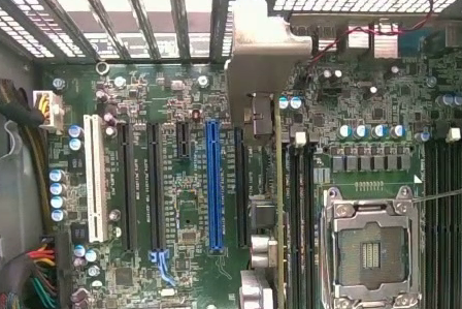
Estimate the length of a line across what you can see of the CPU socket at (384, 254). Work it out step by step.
Real span ≈ 7.8 cm
Opposite edges: (320, 256), (419, 253)
Span in pixels = √((419 − 320)² + (256 − 253)²) = 99 px
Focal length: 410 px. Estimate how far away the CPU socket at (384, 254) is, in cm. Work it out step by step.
Depth = focal length × real span ÷ span in pixels = 410 × 7.8 ÷ 99 = 32.3 cm
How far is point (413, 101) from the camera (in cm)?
30.3
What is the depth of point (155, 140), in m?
0.29
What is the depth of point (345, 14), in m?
0.26
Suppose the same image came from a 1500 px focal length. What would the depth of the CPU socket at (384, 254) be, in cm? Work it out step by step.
Depth = focal length × real span ÷ span in pixels = 1500 × 7.8 ÷ 99 = 118.2 cm
